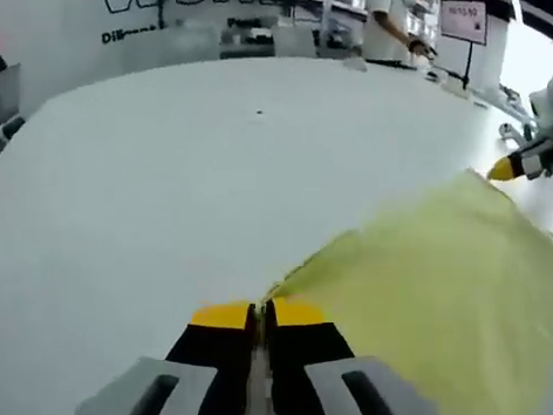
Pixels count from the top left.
- camera depth of the surface at [225, 215]: 18.6 cm
- Euclidean the surface at [225, 215]–the surface at [115, 202]: 10.2 cm
- est. distance the surface at [227, 1] to the surface at [376, 243]: 280.6 cm
- the surface at [227, 1]/the surface at [376, 243] closer to camera: the surface at [376, 243]
- camera-nearest of the surface at [355, 198] and the surface at [402, 162]: the surface at [355, 198]
- depth to the surface at [319, 298]: 12.9 cm
- 3D dist the surface at [355, 198] to the surface at [402, 162]: 11.5 cm
- the surface at [115, 202] distance from lens: 18.4 cm
